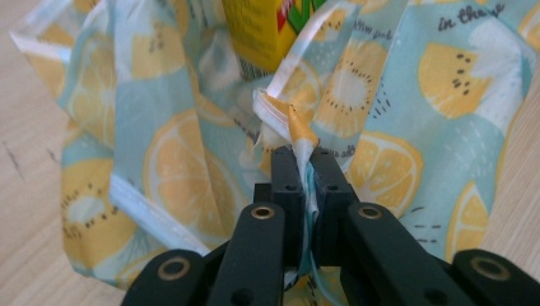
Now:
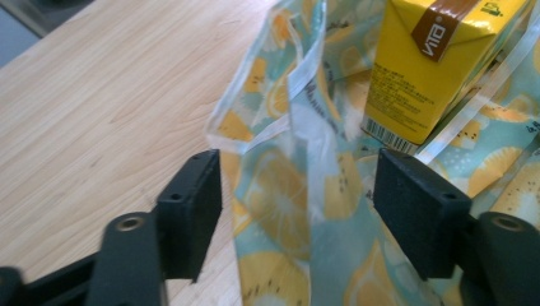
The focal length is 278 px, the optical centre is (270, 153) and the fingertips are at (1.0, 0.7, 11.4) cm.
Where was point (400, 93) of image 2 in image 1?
[244, 12]
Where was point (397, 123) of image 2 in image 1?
[256, 51]
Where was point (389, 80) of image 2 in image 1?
[233, 1]
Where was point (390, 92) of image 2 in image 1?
[238, 15]
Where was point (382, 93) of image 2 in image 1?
[234, 19]
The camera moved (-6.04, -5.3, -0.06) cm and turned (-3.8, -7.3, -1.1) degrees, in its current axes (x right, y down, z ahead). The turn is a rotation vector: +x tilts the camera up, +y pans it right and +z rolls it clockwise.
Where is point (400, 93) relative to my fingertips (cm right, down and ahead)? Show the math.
Same point in image 1: (244, 12)
Lens distortion: small
Corrected for the turn = (244, 12) rotated by (3.8, 7.3, 1.1) degrees = (282, -12)
Parallax in x = 282 - 400 = -118 px
Pixels from centre = 282 - 270 = 12 px
Depth = (focal length × move right - pixels from centre × move ahead) / parallax = (278 × (-6.04) - 12 × (-0.06)) / (-118) = (-1679.12 - (-0.72)) / (-118) = -1678.4 / (-118) = 14.2 cm
Right of the camera = (x - centre x) × depth / focal length = (400 - 270) × 14.2 / 278 = 6.6 cm
Down from the camera = (y - centre y) × depth / focal length = (93 - 153) × 14.2 / 278 = -3.1 cm
From the fingertips = (right, down, depth) - fingertips = (6.6, -3.1, 14.2) - (1.0, 0.7, 11.4) = (5.6, -3.8, 2.8) cm
Is that point where the fingertips would close? no
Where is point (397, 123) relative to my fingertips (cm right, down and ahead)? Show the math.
Same point in image 1: (256, 51)
Lens distortion: small
Corrected for the turn = (256, 51) rotated by (3.8, 7.3, 1.1) degrees = (294, 29)
Parallax in x = 294 - 397 = -103 px
Pixels from centre = 294 - 270 = 24 px
Depth = (focal length × move right - pixels from centre × move ahead) / parallax = (278 × (-6.04) - 24 × (-0.06)) / (-103) = (-1679.12 - (-1.44)) / (-103) = -1677.68 / (-103) = 16.3 cm
Right of the camera ≈ 7.6 cm
Down from the camera ≈ -1.8 cm
From the fingertips = (right, down, depth) - fingertips = (7.6, -1.8, 16.3) - (1.0, 0.7, 11.4) = (6.6, -2.5, 4.9) cm
Is that point where the fingertips would close? no
